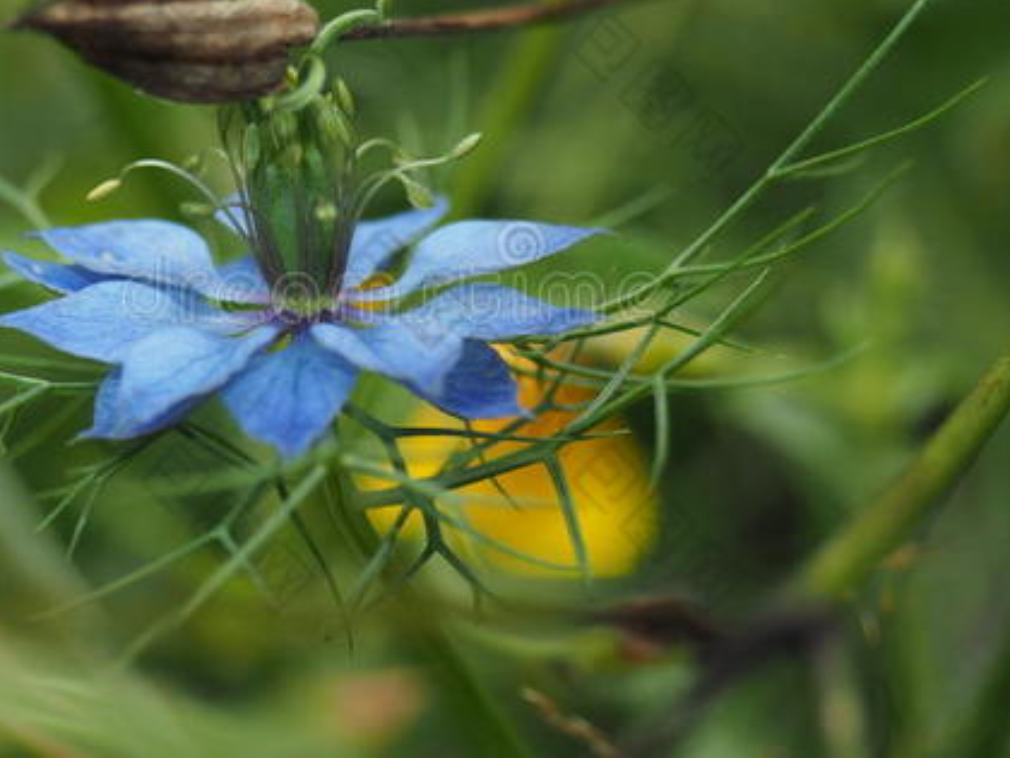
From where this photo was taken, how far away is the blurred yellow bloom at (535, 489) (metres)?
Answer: 0.215 metres
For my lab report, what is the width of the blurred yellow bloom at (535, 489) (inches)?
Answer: 0.9 inches
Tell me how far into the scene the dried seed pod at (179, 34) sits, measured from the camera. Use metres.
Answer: 0.138 metres
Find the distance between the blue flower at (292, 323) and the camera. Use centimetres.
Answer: 14.9 centimetres
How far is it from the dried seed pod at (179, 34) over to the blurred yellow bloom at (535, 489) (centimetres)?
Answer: 8.7 centimetres
